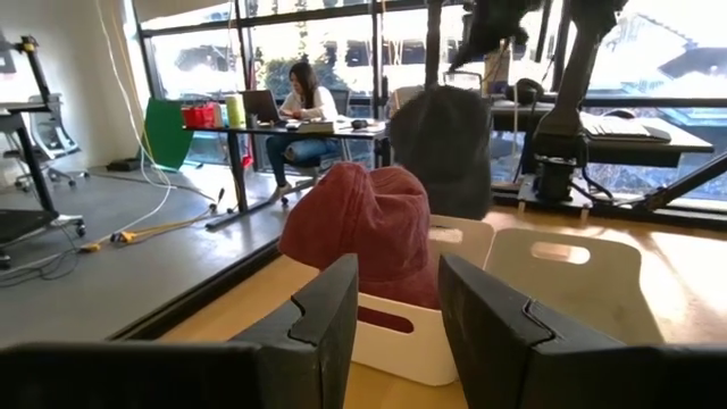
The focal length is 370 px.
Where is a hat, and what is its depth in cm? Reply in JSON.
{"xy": [359, 215], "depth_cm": 32.2}
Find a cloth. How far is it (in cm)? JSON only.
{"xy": [324, 111], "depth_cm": 284.4}
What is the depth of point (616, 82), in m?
2.526
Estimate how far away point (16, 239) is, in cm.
230.3
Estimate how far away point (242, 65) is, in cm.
354.1
